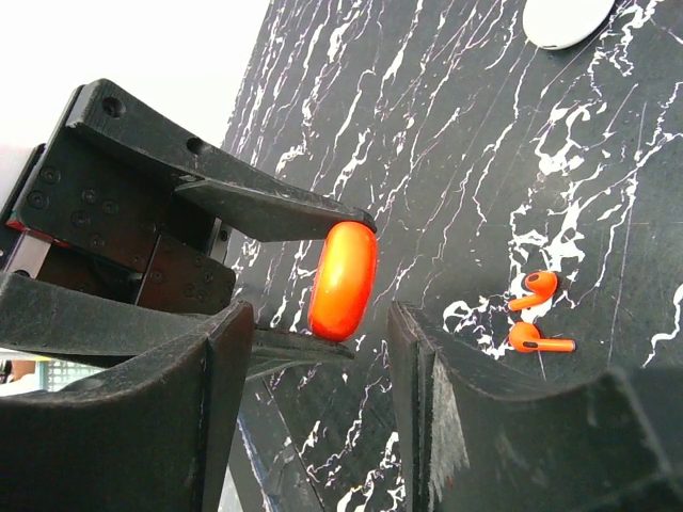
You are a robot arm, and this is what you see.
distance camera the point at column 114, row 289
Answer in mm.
173mm
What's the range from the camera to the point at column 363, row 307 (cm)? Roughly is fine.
16cm
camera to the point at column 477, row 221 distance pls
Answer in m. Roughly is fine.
0.28m
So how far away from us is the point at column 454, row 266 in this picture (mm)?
285mm
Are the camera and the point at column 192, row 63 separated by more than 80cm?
nope
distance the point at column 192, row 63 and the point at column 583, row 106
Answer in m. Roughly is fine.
0.61m
